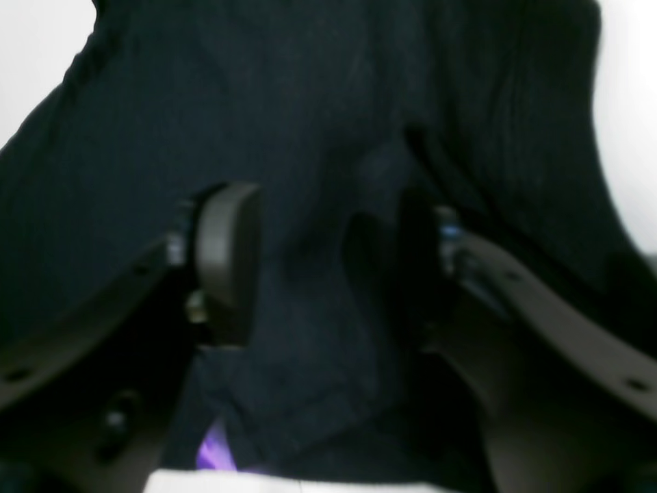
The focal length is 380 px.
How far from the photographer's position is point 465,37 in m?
0.153

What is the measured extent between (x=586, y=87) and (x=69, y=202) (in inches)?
14.74

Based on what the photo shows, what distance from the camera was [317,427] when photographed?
0.200 meters

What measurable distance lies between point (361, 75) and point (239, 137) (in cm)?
8.1

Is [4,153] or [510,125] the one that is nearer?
[510,125]

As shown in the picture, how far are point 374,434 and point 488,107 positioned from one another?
6.17 inches

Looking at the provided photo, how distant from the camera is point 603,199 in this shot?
131mm

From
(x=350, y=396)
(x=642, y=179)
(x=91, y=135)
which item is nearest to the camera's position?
(x=642, y=179)

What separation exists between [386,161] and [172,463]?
0.845ft

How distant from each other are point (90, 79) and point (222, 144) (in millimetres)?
164

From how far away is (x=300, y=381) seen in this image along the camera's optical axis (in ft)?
0.663

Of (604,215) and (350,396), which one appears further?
(350,396)

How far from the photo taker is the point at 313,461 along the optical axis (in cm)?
20.3

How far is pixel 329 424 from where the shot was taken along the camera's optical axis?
196 mm

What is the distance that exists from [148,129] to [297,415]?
0.215 metres

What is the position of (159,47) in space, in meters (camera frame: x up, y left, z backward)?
(0.135, 0.115, -0.253)

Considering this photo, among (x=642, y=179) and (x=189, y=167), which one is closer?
(x=642, y=179)

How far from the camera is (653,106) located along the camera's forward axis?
0.402 ft

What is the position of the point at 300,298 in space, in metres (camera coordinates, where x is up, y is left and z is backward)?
(-0.028, 0.015, -0.200)

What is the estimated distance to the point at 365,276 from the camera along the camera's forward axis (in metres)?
0.182

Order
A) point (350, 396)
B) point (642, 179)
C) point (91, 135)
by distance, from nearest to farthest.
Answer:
point (642, 179) < point (350, 396) < point (91, 135)

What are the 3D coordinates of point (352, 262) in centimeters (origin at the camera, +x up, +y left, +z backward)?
(-0.8, -1.2, -18.5)

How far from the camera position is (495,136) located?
0.149 metres
